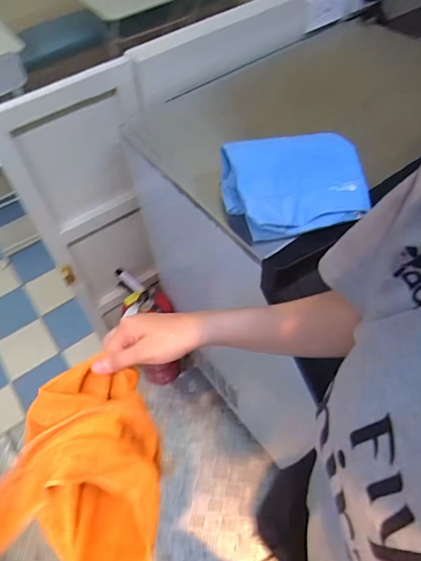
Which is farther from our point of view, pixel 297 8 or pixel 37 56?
pixel 37 56

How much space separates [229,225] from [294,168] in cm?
12.5

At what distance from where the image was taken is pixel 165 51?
79.0cm

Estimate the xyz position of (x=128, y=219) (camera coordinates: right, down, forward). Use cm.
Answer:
(-19.9, -15.0, 104.8)

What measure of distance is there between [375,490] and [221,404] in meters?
1.194

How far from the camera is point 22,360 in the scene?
1.633 meters

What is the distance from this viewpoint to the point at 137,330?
0.405m

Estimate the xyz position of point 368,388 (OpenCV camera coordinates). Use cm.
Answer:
(9.4, 6.4, 25.6)

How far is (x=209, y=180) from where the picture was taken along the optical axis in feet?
2.332

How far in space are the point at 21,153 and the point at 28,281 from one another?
110.0cm

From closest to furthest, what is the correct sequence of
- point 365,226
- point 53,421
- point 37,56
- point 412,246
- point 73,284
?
point 412,246 < point 365,226 < point 53,421 < point 73,284 < point 37,56

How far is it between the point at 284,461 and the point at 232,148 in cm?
94.7

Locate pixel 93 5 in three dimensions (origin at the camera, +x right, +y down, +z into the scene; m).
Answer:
(-0.417, -0.981, 1.527)

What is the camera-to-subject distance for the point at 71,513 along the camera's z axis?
1.168 feet

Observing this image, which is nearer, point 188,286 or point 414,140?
point 414,140

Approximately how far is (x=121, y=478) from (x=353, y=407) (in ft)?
0.782

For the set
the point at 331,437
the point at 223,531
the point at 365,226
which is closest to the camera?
the point at 331,437

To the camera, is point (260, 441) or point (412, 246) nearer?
point (412, 246)

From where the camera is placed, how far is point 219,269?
1.168 meters

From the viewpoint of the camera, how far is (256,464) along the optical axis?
1287 millimetres

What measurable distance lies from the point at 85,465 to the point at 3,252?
5.363 feet

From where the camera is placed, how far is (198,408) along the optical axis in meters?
1.391

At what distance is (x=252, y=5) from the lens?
2.690ft
